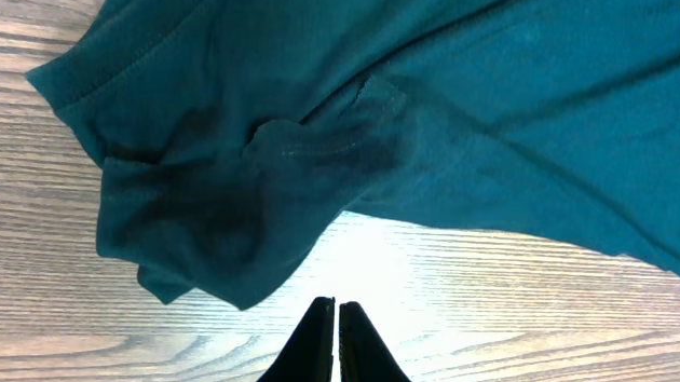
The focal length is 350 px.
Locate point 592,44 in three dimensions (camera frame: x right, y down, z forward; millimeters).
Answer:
(121, -70, 167)

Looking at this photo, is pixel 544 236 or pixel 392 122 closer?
pixel 392 122

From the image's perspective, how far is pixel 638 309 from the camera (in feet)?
0.80

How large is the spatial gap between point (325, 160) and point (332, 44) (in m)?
0.05

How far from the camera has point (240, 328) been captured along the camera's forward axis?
208 millimetres

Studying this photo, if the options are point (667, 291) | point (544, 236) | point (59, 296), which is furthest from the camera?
point (667, 291)

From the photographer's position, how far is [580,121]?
18.1cm

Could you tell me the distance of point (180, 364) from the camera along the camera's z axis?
0.21 metres

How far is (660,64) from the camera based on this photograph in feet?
0.57

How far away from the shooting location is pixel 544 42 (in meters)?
0.16

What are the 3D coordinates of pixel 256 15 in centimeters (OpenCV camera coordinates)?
(-3.4, -7.2, 14.4)

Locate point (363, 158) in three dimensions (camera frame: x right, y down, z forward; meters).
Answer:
(0.011, -0.016, 0.171)

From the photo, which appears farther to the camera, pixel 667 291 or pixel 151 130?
pixel 667 291

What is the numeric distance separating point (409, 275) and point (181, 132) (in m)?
0.14

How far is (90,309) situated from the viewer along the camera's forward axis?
7.46 inches

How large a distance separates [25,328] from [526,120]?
28.9cm

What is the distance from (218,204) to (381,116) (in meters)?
0.09

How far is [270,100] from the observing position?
0.520 ft

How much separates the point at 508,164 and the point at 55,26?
0.704 feet

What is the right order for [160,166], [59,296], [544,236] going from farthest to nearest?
[544,236] → [59,296] → [160,166]

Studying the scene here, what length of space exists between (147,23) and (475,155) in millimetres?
160

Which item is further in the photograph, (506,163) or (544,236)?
(544,236)

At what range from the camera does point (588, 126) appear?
183 millimetres
